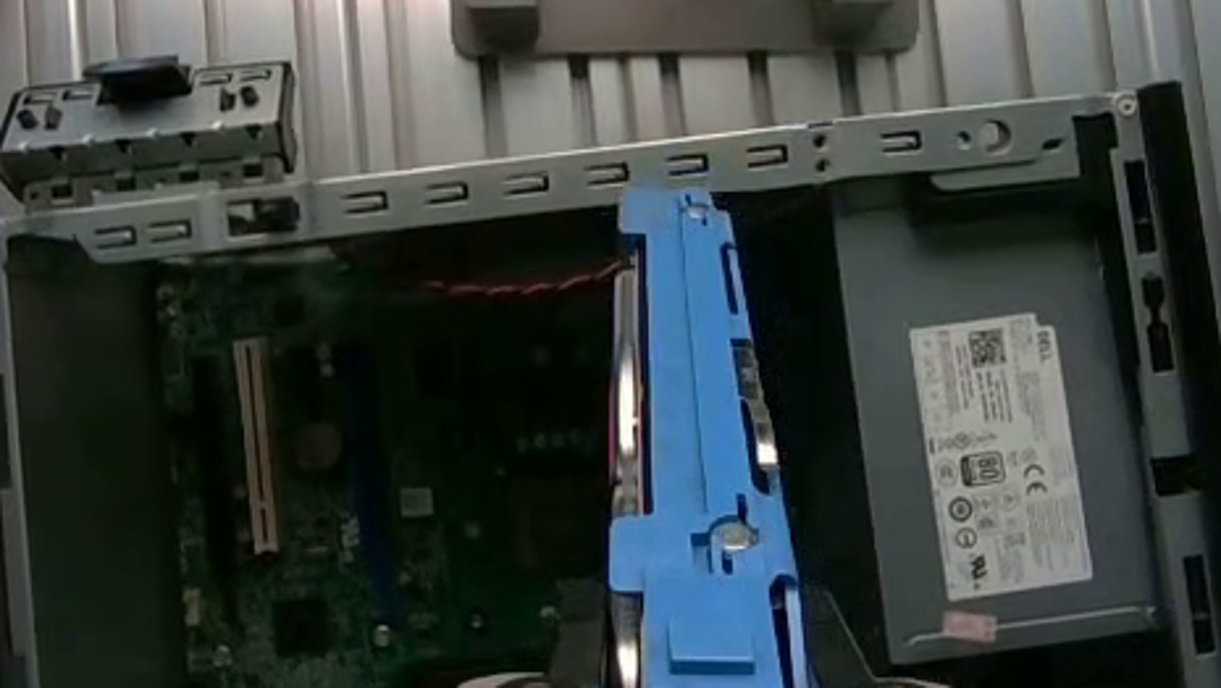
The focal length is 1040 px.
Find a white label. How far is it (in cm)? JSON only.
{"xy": [1004, 447], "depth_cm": 29.8}
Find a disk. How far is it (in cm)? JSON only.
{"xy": [689, 447], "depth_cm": 16.2}
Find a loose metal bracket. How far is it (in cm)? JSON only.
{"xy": [137, 137], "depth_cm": 32.1}
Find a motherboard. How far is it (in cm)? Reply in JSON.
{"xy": [308, 502], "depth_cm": 42.7}
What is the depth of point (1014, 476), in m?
0.298
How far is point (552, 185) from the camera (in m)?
0.285
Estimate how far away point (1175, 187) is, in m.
0.294
